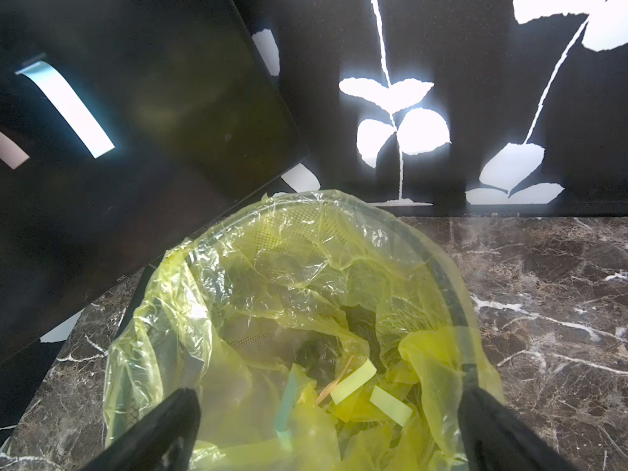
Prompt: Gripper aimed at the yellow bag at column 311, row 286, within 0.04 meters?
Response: no

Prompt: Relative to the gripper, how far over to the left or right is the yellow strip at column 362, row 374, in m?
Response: 0.047 meters to the right

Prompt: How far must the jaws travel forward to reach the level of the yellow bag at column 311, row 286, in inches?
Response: 8.0 inches

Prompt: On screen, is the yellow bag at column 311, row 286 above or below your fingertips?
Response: above

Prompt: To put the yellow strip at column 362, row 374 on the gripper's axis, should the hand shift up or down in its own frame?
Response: down

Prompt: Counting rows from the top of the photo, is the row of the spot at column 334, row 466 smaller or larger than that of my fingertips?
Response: larger

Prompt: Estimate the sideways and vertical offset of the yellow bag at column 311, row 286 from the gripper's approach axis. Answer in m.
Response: 0.018 meters to the left, 0.093 meters down

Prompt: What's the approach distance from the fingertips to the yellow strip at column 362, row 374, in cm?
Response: 18.3 centimeters

